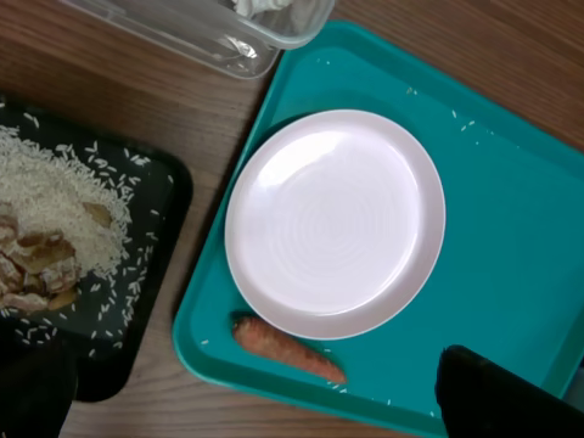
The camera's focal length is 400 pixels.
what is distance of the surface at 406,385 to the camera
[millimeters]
about 394 millimeters
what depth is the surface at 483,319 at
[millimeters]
about 405 millimeters
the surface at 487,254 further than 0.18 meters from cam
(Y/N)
Y
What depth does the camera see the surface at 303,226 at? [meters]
about 0.327 meters
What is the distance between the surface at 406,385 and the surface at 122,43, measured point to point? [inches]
about 15.3 inches
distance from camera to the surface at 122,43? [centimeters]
about 26.5 centimeters
